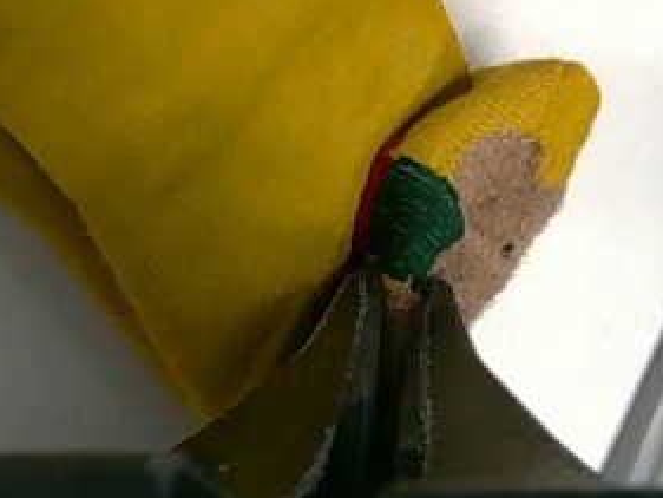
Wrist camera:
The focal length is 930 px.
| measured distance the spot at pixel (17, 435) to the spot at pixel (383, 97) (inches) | 2.7 |
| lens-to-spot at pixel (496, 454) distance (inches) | 3.1 |
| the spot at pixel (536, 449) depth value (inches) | 3.1 |
